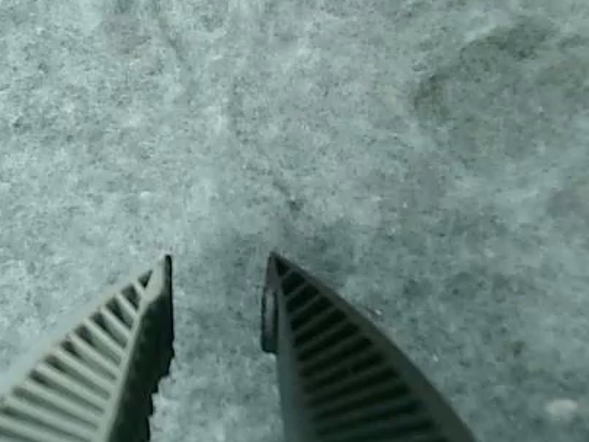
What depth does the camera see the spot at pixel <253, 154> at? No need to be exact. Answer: 0.15 metres
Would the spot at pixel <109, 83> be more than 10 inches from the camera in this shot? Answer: No
